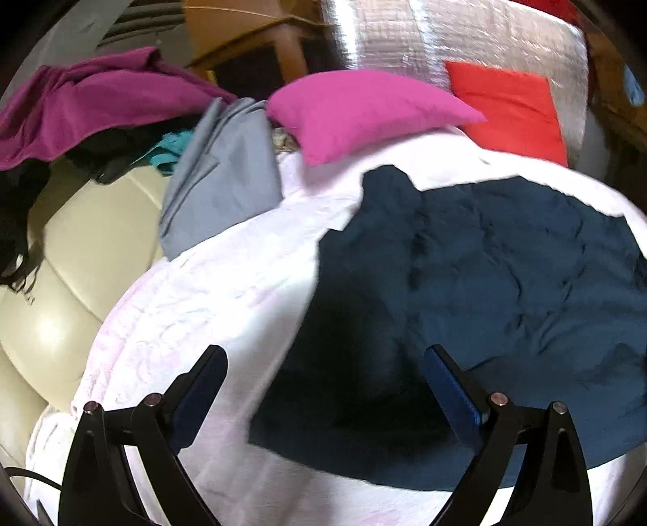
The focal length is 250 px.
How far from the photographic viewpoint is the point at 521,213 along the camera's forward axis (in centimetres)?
18.6

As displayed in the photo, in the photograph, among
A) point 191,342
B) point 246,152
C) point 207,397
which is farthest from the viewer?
point 246,152

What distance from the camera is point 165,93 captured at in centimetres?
33.4

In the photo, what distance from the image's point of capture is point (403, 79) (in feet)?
1.203

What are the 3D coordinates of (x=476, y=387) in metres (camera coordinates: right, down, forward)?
(0.056, 0.040, 0.072)

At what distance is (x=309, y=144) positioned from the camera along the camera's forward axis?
0.349 m

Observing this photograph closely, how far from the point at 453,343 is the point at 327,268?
0.117 meters

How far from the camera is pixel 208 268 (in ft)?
1.169

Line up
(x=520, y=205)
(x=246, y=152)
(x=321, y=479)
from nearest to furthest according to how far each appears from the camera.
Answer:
(x=321, y=479) < (x=520, y=205) < (x=246, y=152)

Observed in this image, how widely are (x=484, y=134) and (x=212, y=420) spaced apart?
83.2 centimetres

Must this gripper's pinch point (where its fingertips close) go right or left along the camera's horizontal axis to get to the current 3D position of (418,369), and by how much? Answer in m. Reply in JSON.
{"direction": "right", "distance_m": 0.059}

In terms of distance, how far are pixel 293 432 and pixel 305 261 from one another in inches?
8.17

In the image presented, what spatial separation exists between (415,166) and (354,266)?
341 millimetres

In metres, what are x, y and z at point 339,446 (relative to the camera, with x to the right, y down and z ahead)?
(0.009, 0.095, 0.117)

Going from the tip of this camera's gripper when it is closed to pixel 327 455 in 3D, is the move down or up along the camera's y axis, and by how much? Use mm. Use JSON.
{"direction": "down", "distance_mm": 68}

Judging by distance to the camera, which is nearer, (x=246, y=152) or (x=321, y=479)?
(x=321, y=479)

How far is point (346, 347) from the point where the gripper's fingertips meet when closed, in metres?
0.029

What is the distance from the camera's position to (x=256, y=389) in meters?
0.202

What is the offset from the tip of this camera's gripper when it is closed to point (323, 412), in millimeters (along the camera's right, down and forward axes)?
(0, 45, 1)

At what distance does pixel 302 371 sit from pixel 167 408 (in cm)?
10.0

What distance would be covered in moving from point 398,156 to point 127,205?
21.62 inches

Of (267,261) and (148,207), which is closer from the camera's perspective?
(267,261)

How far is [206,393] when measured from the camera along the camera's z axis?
82 mm

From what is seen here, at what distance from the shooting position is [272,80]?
60.2 centimetres

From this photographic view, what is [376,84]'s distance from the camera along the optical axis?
13.91 inches

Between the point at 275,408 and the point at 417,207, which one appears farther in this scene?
the point at 417,207

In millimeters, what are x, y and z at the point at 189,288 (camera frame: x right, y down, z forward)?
(-201, 15, 336)
